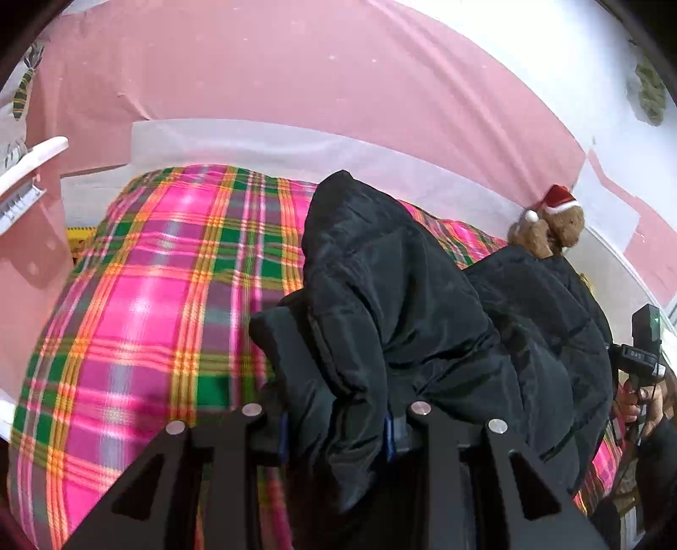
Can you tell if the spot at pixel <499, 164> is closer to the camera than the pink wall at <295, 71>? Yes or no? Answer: No.
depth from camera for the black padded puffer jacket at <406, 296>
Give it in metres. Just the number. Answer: 0.121
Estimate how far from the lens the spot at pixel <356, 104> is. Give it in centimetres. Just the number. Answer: 54.5
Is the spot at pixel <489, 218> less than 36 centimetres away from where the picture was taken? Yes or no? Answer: No.
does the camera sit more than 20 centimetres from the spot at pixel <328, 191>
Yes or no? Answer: No.
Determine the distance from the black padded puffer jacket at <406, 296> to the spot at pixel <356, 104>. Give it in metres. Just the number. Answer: 0.642
